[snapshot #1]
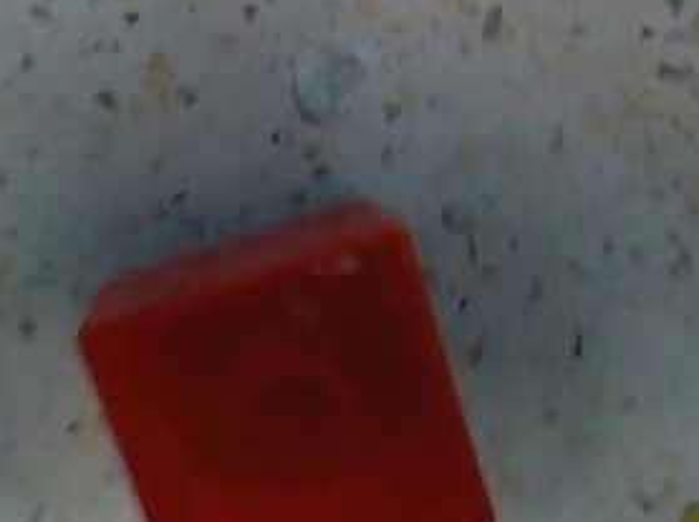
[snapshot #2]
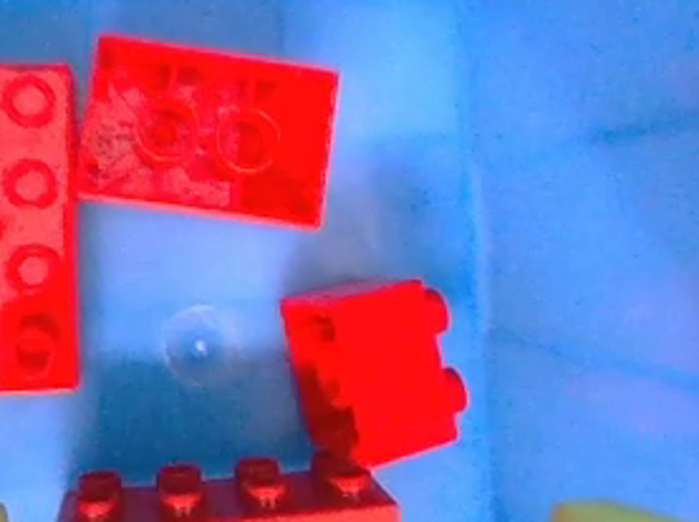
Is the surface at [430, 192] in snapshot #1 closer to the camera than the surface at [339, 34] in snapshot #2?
yes
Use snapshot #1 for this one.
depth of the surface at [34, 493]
11.5 cm
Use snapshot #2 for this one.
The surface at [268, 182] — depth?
19.2 cm
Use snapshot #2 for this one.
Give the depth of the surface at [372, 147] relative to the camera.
21.8 cm
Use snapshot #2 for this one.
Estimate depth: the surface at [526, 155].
19.6 cm
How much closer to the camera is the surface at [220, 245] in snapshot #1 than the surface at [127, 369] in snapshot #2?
10.1 cm
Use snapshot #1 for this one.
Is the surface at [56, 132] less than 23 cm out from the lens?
yes
